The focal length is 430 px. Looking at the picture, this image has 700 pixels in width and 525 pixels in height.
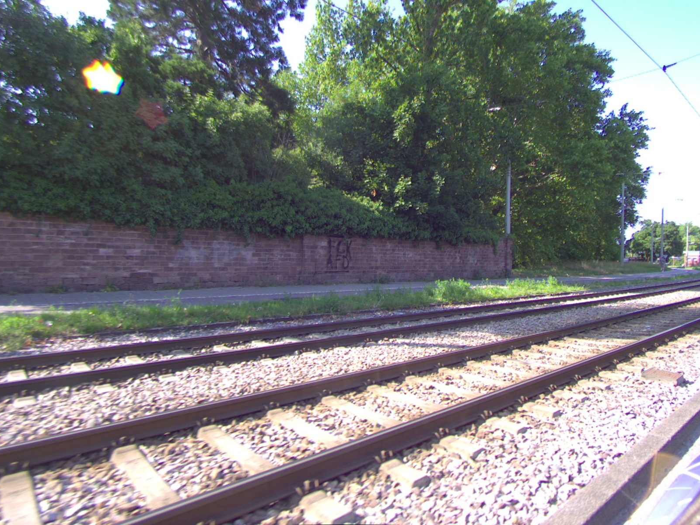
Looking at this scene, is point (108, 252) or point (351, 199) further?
point (351, 199)

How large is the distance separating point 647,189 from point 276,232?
5241cm

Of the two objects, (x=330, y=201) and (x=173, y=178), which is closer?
(x=173, y=178)

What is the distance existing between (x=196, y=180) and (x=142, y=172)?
5.22ft

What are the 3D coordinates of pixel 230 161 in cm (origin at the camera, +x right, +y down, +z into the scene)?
(-407, -329, 1470)

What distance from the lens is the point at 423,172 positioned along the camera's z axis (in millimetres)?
19754

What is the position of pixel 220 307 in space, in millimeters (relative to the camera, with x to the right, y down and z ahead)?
(-2899, 962, 9703)

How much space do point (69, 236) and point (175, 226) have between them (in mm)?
2821

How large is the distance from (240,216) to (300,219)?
2.23m

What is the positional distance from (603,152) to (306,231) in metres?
20.8

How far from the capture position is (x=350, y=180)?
19.5 m

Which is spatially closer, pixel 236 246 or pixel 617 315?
pixel 617 315

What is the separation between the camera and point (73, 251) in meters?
12.1

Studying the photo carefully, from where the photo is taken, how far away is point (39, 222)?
37.8 ft

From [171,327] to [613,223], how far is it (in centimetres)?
6013

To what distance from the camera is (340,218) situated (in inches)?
688

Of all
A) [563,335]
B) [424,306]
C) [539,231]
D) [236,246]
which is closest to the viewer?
[563,335]

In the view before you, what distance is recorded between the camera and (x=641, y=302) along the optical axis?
47.5 feet

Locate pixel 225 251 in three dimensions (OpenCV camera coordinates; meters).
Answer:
(-4.28, -0.36, 14.94)

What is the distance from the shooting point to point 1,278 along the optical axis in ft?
36.4

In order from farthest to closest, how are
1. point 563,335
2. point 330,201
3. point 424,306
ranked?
point 330,201 > point 424,306 > point 563,335

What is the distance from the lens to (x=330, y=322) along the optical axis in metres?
8.53

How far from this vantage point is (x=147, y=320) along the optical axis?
26.7ft
